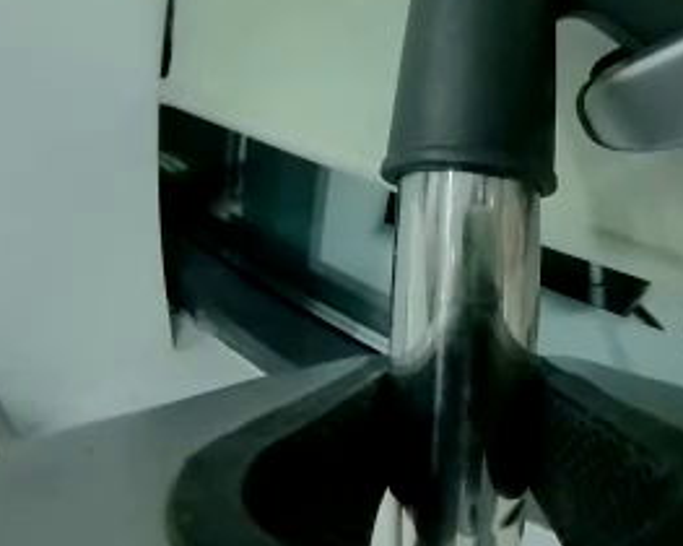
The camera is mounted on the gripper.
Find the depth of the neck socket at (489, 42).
Approx. 71 mm.
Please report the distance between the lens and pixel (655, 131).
Approx. 73 mm.
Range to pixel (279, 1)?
Approx. 231 mm.
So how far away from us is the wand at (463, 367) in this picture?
Approx. 84 mm.
